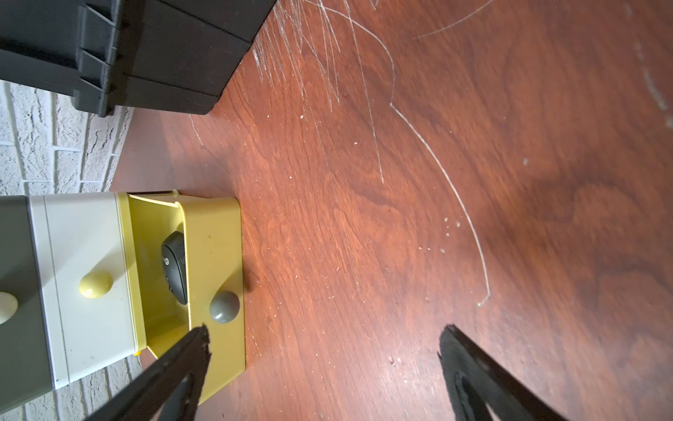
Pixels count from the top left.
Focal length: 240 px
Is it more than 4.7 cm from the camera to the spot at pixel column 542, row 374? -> yes
